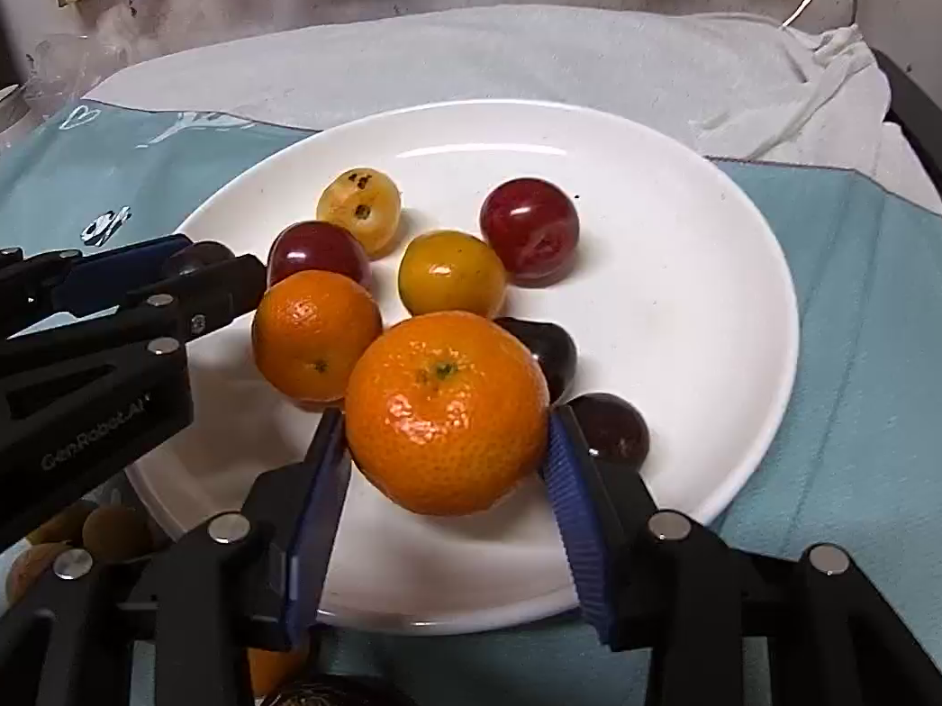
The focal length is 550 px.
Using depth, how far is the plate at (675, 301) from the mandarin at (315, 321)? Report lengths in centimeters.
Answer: Approx. 13.2 cm
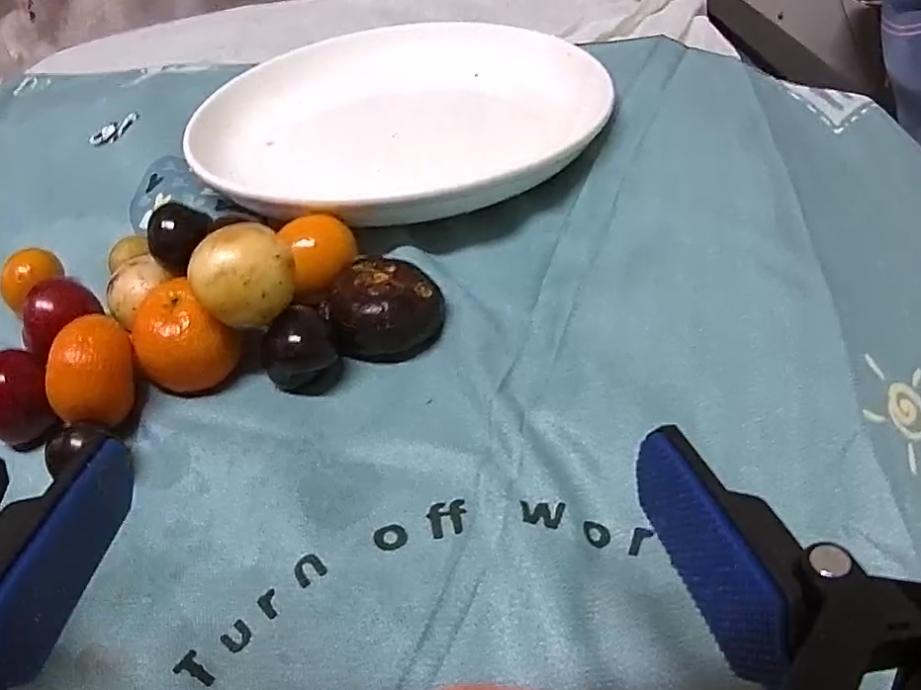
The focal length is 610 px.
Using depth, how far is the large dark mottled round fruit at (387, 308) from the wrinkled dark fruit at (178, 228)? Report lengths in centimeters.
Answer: Approx. 9.8 cm
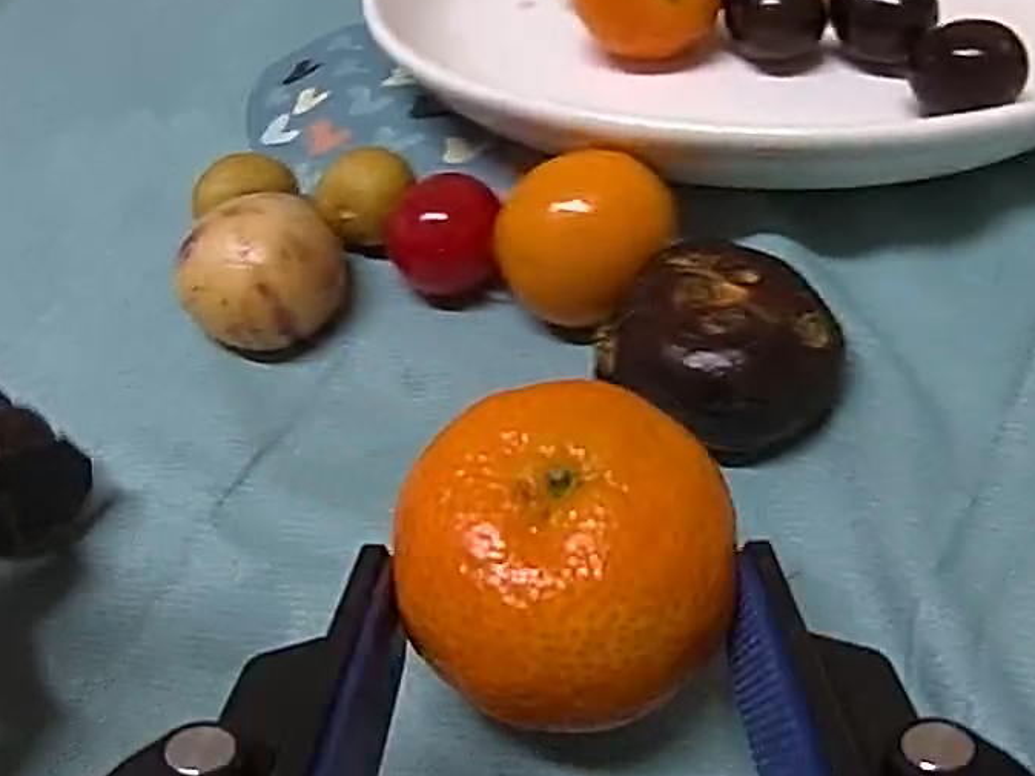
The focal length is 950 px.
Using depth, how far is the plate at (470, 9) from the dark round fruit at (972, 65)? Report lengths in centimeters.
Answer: Approx. 17.0 cm
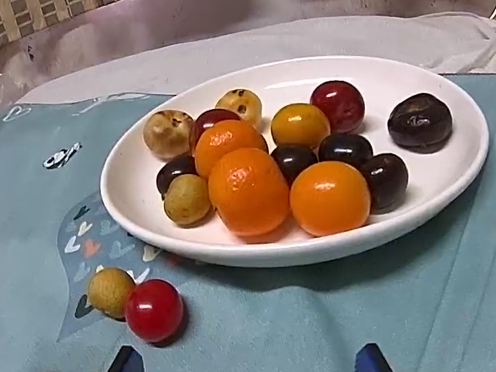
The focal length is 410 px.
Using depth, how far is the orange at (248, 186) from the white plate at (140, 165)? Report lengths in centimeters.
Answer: Approx. 13.1 cm
